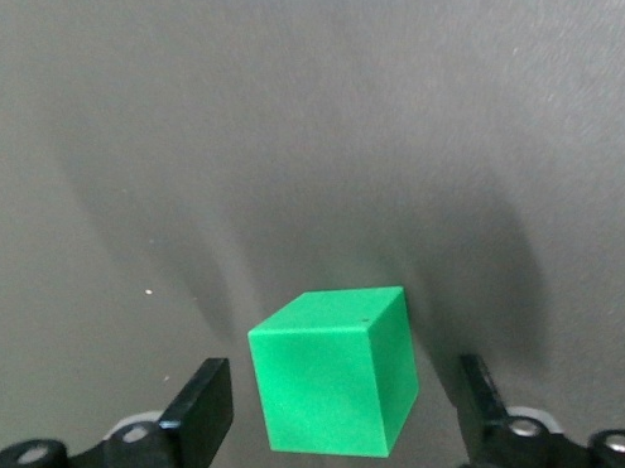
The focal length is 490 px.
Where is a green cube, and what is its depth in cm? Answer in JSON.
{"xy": [333, 355], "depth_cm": 12.2}
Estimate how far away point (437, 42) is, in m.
0.14
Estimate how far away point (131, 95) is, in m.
0.17
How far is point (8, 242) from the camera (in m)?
0.21
